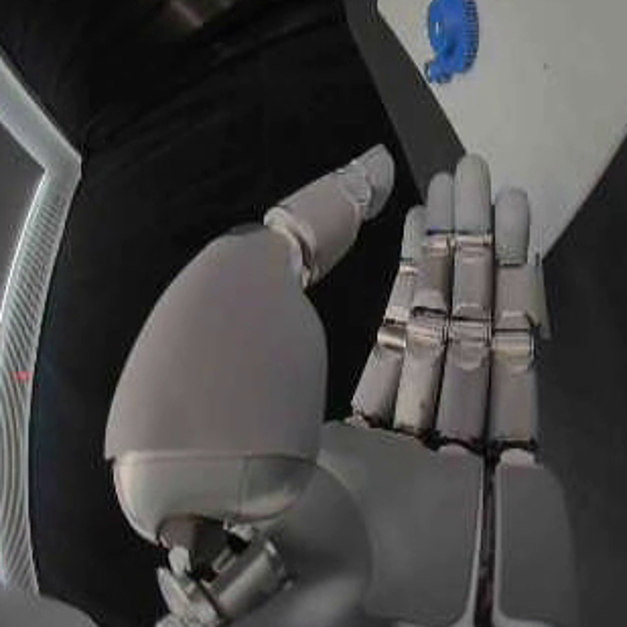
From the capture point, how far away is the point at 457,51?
0.147 metres

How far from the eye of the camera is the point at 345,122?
93.1 centimetres

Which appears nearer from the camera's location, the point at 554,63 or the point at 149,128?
the point at 554,63

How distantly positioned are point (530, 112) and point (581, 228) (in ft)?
0.201

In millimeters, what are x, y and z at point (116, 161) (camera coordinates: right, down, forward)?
(-1234, -700, 1358)

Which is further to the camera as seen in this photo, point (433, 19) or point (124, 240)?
point (124, 240)

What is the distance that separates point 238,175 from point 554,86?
42.39 inches

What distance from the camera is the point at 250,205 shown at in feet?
3.136

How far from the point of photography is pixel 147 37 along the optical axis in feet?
3.213

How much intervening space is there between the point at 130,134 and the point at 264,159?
1.139m

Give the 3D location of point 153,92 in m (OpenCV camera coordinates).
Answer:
(-1.041, -1.065, 1.346)

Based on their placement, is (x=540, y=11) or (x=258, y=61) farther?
(x=258, y=61)

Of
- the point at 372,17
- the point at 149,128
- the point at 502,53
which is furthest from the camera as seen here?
the point at 149,128

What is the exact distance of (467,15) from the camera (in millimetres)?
119

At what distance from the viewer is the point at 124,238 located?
112.4 cm

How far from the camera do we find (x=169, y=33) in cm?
100.4

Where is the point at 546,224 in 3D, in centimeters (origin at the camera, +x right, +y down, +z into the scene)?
(14.2, -3.9, 12.7)

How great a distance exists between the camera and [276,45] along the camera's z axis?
1.168 m

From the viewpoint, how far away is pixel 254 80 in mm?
1150

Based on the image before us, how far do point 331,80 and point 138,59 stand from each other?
1.107m

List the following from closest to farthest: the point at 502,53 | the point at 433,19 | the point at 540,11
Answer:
the point at 540,11 → the point at 502,53 → the point at 433,19

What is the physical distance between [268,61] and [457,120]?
133.9 centimetres

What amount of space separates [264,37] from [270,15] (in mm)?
110
